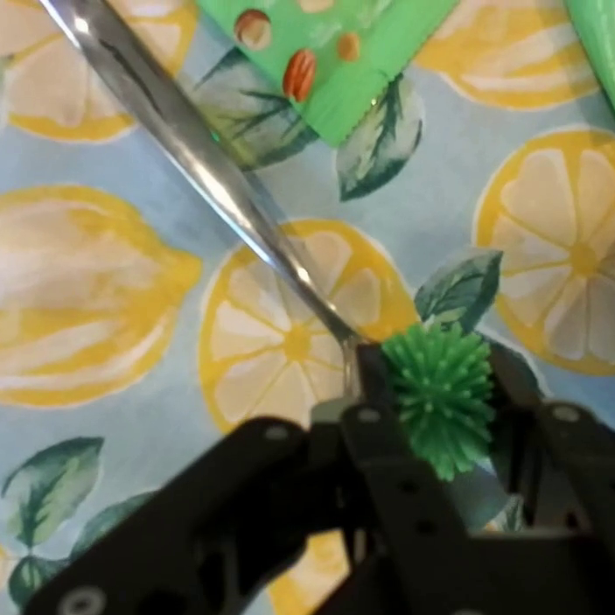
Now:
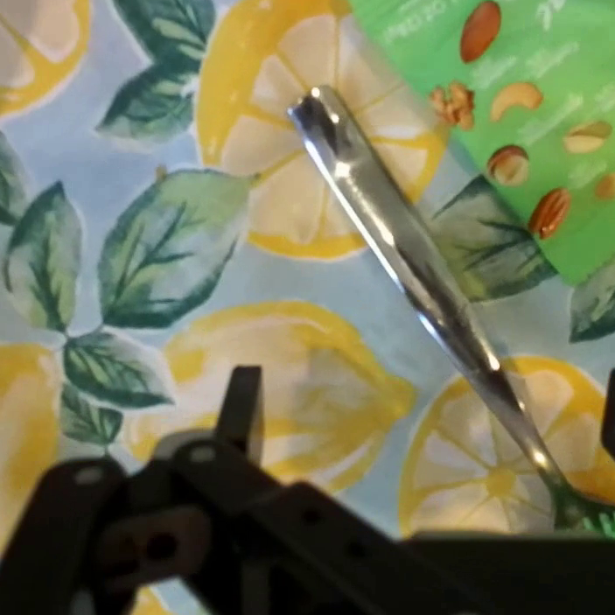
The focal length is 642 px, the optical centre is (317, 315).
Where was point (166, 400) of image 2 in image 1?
out of view
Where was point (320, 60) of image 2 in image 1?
out of view
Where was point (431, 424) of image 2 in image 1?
[221, 294]
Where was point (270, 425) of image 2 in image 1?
[59, 316]
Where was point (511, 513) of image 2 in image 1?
[311, 375]
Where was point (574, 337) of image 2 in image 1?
[343, 196]
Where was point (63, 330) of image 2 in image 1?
out of view
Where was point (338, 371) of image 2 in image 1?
[122, 252]
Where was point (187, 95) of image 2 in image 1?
out of view
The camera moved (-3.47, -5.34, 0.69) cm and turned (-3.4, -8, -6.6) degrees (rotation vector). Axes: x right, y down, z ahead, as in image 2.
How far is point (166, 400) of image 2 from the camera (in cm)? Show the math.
Same point in image 1: out of view, so can't triangulate
Depth ≈ 19.8 cm
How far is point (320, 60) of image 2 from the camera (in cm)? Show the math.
Same point in image 1: out of view, so can't triangulate
Depth ≈ 18.0 cm
